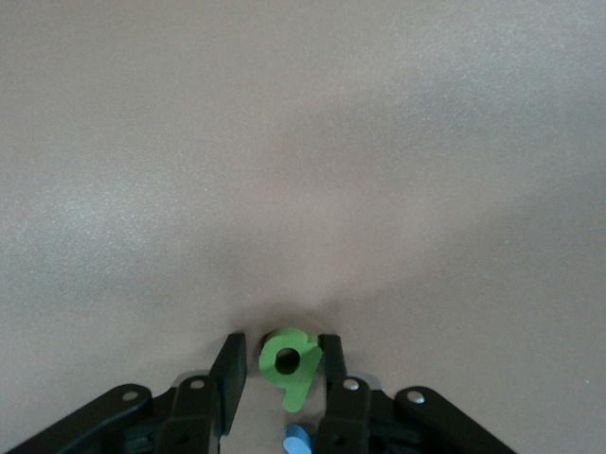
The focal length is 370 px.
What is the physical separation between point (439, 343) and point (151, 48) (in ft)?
0.545

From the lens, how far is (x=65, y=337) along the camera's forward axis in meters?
0.157

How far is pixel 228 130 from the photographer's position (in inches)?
5.64

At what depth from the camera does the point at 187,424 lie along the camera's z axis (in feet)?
0.297

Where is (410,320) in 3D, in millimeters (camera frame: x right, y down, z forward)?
(44, 37, 154)

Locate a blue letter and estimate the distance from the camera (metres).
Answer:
(297, 441), 0.154 metres

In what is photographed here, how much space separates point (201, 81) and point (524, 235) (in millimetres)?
142

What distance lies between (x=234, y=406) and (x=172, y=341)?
4.1 cm

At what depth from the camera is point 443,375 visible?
15.7 cm

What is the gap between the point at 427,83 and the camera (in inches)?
5.50

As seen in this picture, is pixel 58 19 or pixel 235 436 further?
pixel 235 436

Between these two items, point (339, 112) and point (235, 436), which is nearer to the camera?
point (339, 112)

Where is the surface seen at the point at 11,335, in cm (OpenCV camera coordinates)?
(-12.7, 4.5, 15.7)

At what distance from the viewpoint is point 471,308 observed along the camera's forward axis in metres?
0.153

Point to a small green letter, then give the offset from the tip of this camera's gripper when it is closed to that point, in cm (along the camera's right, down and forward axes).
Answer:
[290, 364], offset (0.4, -0.5, -0.8)

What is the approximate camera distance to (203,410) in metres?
0.099

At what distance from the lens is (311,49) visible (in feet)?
0.454

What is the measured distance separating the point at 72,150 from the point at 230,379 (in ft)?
0.357
